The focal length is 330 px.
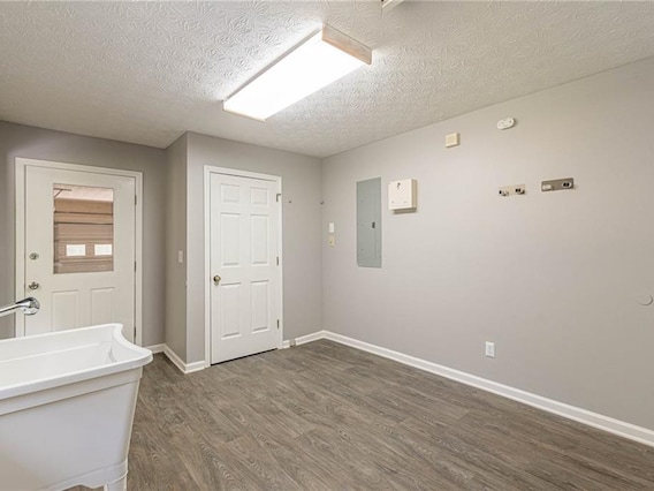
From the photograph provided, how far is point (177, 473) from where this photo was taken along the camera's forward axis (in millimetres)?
1937

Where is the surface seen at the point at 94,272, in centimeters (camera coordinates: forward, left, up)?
(366, 251, -29)

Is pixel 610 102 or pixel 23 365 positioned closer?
pixel 23 365

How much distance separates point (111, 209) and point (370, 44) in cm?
330

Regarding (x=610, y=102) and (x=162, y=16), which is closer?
(x=162, y=16)

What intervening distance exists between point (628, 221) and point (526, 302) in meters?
0.87

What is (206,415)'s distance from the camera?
2.58 metres

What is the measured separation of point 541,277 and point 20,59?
12.7 feet

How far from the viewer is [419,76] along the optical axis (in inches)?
92.3

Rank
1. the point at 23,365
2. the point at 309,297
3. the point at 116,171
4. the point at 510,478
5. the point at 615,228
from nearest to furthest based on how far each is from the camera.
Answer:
1. the point at 23,365
2. the point at 510,478
3. the point at 615,228
4. the point at 116,171
5. the point at 309,297

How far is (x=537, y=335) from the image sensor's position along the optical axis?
2.61 meters

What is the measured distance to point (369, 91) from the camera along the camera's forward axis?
8.42ft

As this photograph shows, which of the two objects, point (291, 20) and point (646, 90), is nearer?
point (291, 20)

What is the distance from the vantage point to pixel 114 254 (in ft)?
12.4

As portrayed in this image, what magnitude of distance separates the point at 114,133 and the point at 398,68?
2.99 metres

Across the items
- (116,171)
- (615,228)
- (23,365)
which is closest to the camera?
(23,365)

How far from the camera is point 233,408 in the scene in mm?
2680

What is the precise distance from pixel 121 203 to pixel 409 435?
3.72 meters

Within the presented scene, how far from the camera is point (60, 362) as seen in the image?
5.38 ft

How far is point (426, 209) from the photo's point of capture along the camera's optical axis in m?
3.36

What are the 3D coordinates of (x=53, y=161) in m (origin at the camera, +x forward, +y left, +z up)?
(3.43, 2.77, 0.85)

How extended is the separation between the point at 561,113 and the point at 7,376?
12.0ft

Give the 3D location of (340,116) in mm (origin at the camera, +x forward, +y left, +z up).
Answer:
(3086, -125, 1186)
